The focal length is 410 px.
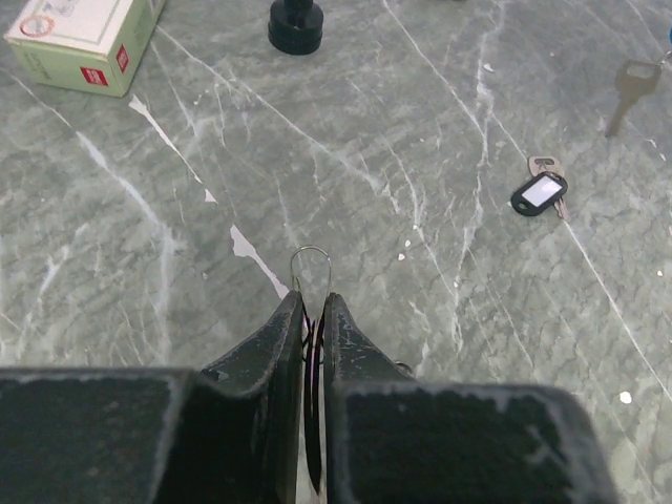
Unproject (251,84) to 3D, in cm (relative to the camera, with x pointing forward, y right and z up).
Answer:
(28.7, -5.9, 11.9)

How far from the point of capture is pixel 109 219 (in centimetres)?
22.2

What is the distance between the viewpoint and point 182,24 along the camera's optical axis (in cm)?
30.4

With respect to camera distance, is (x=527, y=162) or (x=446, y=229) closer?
(x=446, y=229)

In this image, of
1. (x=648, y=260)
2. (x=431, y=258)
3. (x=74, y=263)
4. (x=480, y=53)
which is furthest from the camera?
(x=480, y=53)

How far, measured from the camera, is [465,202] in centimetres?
27.0

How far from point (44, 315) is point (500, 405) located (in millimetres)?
220

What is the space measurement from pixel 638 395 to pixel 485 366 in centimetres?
9.1

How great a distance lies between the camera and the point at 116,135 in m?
0.248

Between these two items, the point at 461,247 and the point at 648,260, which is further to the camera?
the point at 648,260

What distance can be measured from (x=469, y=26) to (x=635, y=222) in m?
0.219

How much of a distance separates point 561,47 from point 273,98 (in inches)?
11.10

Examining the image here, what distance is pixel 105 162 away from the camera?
23.8 centimetres

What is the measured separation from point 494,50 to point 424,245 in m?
0.220

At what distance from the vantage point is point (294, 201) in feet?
0.813

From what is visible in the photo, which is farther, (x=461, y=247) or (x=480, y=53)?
(x=480, y=53)

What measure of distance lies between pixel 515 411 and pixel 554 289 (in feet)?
0.806

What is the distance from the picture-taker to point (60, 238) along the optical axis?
21.2cm

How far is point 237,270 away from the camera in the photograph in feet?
0.725

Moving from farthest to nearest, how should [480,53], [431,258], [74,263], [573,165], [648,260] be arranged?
[480,53]
[573,165]
[648,260]
[431,258]
[74,263]

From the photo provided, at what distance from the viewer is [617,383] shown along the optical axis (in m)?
0.228

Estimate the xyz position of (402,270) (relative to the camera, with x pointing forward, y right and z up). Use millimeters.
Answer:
(238, 39, -9)

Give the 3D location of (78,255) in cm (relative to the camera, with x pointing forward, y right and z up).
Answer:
(21.0, -13.2, 0.0)
